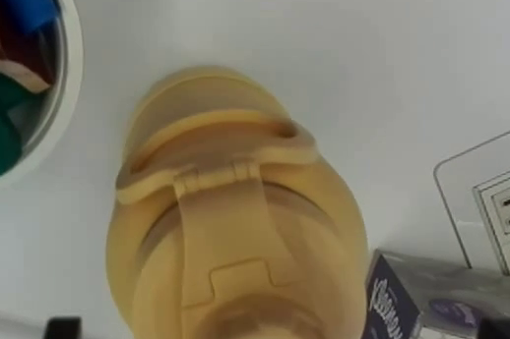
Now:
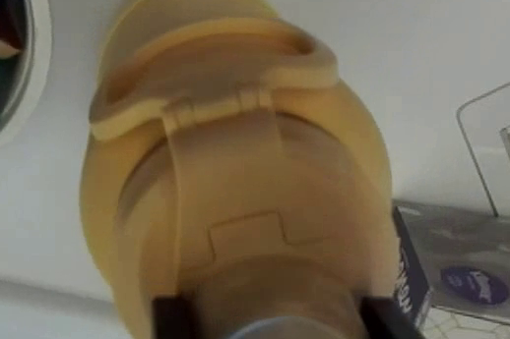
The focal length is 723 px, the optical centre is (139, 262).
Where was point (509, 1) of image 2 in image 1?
[477, 73]
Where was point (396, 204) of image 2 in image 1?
[380, 253]
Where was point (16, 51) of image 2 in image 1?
[47, 86]
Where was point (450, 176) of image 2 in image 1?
[428, 229]
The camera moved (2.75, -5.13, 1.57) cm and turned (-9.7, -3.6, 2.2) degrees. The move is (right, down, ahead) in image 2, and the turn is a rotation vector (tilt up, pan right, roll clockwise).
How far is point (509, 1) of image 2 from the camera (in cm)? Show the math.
In image 1: (477, 73)
Lens distortion: small
Corrected for the turn = (477, 73) rotated by (9.7, 3.6, -2.2) degrees = (548, -90)
Disparity in y = -90 − 1 = -91 px
Pixels from centre = -90 − 262 = -352 px
Depth = (focal length × move down − pixels from centre × move ahead) ÷ disparity = (723 × (-5.13) − (-352) × 1.57) ÷ (-91) = (-3708.99 − (-552.64)) ÷ (-91) = -3156.35 ÷ (-91) = 34.7 cm
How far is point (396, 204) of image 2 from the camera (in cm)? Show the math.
In image 1: (380, 253)
Lens distortion: small
Corrected for the turn = (380, 253) rotated by (9.7, 3.6, -2.2) degrees = (434, 117)
Disparity in y = 117 − 204 = -87 px
Pixels from centre = 117 − 262 = -145 px
Depth = (focal length × move down − pixels from centre × move ahead) ÷ disparity = (723 × (-5.13) − (-145) × 1.57) ÷ (-87) = (-3708.99 − (-227.65)) ÷ (-87) = -3481.34 ÷ (-87) = 40.0 cm
